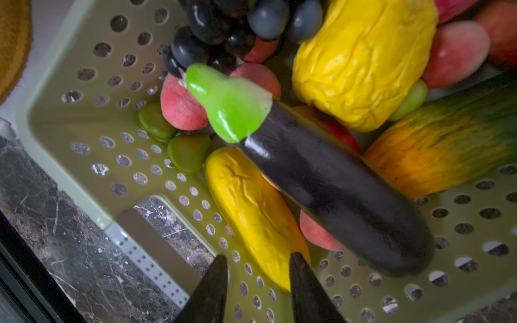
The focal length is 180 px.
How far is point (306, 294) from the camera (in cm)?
6.6
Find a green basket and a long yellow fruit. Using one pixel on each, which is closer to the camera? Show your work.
Green basket: at (83, 156), depth ≈ 10.8 cm
Long yellow fruit: at (252, 213), depth ≈ 12.8 cm
Compare the depths: 10.8 < 12.8
Closer: green basket
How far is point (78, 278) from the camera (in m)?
0.220
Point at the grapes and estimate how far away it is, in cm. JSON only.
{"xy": [240, 34], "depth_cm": 8.9}
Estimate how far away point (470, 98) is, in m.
0.105
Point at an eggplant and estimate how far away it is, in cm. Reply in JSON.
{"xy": [335, 190], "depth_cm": 9.1}
